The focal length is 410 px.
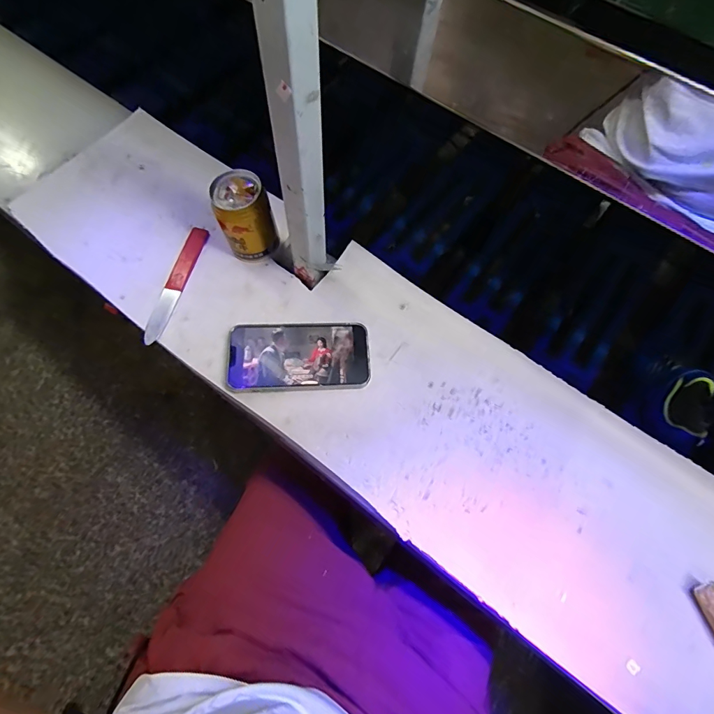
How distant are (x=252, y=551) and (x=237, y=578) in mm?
34

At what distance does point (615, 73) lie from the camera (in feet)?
2.088

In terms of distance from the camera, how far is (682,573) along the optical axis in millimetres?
411

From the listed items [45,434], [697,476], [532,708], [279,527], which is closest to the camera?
[697,476]

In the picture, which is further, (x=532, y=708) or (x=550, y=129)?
(x=532, y=708)

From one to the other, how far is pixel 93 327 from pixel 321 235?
1.127m

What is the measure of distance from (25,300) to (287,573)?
1349 millimetres

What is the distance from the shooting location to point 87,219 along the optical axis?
1.810ft

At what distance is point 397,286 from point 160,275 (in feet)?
0.981

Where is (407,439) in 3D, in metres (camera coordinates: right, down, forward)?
(0.056, 0.092, 0.459)

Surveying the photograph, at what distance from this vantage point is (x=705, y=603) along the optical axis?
398mm

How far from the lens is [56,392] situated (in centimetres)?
120.3

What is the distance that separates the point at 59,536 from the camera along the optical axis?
1.061m

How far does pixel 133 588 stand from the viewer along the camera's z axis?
1.012m

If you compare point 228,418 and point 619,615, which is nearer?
point 619,615

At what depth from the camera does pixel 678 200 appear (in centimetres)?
66.2

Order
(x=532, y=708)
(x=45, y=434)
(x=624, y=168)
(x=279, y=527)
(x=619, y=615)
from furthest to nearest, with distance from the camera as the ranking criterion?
(x=45, y=434) > (x=532, y=708) > (x=624, y=168) > (x=279, y=527) > (x=619, y=615)

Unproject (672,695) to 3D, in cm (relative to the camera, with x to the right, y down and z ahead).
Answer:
(29.0, 31.2, 38.0)

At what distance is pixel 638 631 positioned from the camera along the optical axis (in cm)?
39.5

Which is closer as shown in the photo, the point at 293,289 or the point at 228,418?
the point at 293,289

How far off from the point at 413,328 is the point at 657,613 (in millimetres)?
375

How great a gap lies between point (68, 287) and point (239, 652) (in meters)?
1.322

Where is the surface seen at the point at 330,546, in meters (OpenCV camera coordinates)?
(-0.036, 0.254, 0.553)
